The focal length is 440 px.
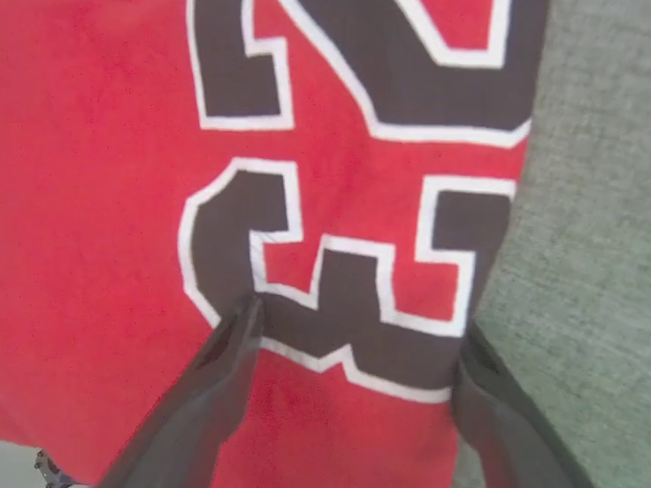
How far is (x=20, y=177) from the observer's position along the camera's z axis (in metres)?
0.130

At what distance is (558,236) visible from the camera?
8.4 centimetres

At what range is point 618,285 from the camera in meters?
0.080

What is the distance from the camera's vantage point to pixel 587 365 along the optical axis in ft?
0.277

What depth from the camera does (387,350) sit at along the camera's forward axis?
0.090 m

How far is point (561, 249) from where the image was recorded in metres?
0.084

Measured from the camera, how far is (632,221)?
0.079 meters

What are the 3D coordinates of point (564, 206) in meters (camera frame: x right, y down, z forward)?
(0.046, -0.007, 0.083)

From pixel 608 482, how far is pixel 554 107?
7.5 centimetres

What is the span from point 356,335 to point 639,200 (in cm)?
5.9

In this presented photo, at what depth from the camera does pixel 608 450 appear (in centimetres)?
8.4

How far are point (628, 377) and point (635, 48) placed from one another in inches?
2.38

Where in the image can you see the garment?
(32, 219)

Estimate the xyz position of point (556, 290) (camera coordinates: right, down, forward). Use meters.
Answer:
(0.046, 0.009, 0.085)
